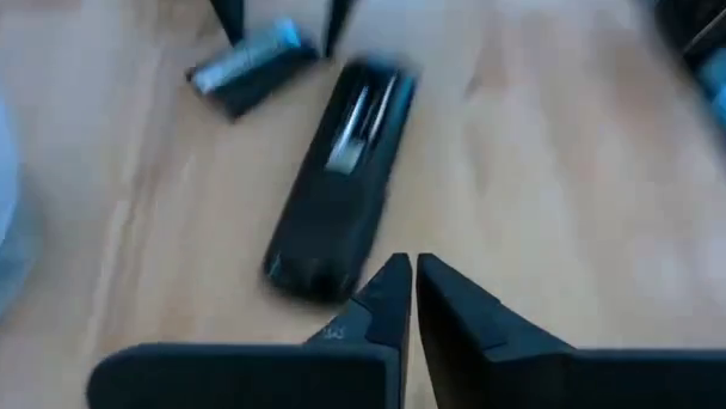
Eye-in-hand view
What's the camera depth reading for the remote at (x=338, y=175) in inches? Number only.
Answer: 7.2
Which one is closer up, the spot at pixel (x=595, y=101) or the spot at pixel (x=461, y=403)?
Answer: spot at pixel (x=461, y=403)
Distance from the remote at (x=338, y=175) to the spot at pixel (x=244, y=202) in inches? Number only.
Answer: 1.9
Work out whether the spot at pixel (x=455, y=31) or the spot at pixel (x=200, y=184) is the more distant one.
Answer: spot at pixel (x=455, y=31)
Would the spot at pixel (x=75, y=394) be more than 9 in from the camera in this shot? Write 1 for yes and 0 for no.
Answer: 0
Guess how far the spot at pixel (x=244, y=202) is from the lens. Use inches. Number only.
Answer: 7.5
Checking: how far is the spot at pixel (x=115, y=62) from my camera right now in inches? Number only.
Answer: 9.1
